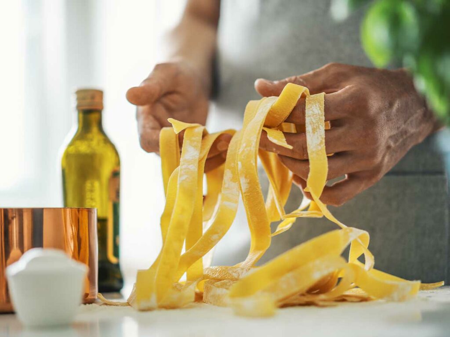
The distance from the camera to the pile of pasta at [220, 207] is 80.0 cm.
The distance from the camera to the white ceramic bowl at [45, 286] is 65.5 cm.
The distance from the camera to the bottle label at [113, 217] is 101.6 cm.
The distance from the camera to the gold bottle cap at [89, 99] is 99.8 cm.
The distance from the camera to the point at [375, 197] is 110.9 cm.
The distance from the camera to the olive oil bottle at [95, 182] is 101.5 cm.
